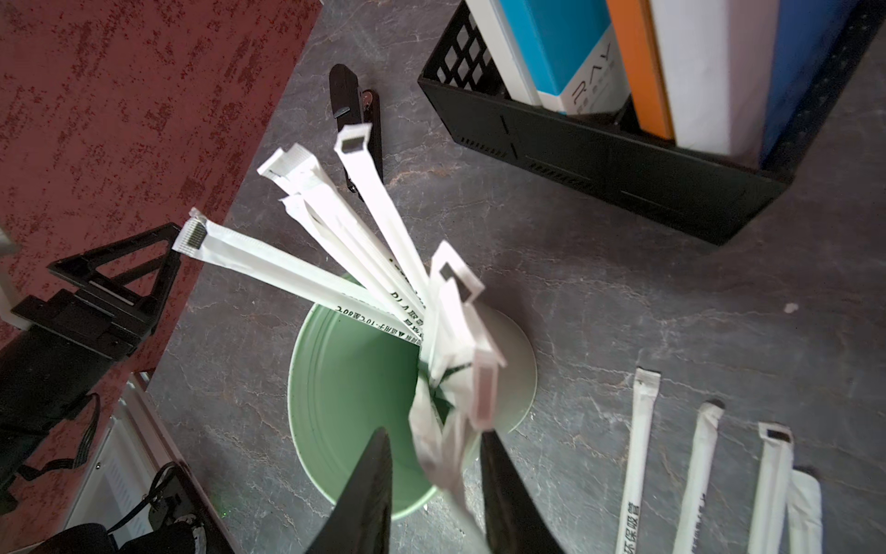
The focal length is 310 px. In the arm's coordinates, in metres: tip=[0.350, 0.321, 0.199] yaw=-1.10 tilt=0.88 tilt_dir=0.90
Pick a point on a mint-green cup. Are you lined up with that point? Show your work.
Mint-green cup: at (355, 366)
Where the gripper would land if lowered vertically: (540, 406)
Offset right in the image ≈ -0.096 m
Offset up in the image ≈ 0.026 m
Image right, in the arm's axes = (cos(yaw), sin(yaw)) = (cos(-1.10), sin(-1.10)) = (0.454, -0.891)
Image up, in the arm's axes = (-sin(yaw), cos(yaw)) = (0.891, 0.454)
Move = offset right × image right + offset up × image up = -0.096 × (0.454, -0.891) + 0.026 × (0.891, 0.454) = (-0.020, 0.097) m
Goal = tip + move = (0.350, 0.321) + (-0.020, 0.097) = (0.330, 0.418) m
Length of the move = √((-0.020)² + 0.097²) = 0.099 m
Lined up (within 0.02 m)? 0.099 ≥ 0.02, so no
